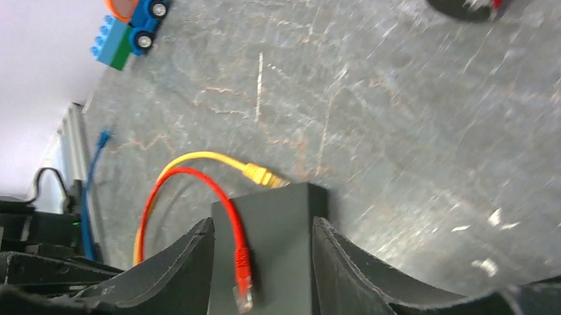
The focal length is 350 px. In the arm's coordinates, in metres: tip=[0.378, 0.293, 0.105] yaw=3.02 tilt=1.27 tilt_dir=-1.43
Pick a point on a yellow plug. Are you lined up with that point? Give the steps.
Yellow plug: pixel (259, 175)
Going straight down, the gripper lands at: (364, 245)
Offset right in the image: about -0.079 m
Offset up in the image: about 0.061 m
Image right, in the arm's axes = (cos(yaw), sin(yaw)) = (cos(3.02), sin(3.02)) = (-0.993, 0.121)
Image up, in the arm's axes = (-sin(yaw), cos(yaw)) = (-0.121, -0.993)
Move = offset right * image right + offset up * image up = -0.079 * (-0.993, 0.121) + 0.061 * (-0.121, -0.993) = (0.071, -0.070) m
Target = tip + move = (0.378, 0.293) + (0.071, -0.070) = (0.449, 0.223) m
Length of the move = sqrt(0.071^2 + (-0.070)^2) = 0.100 m
Lined up (within 0.02 m)? 0.100 >= 0.02, so no
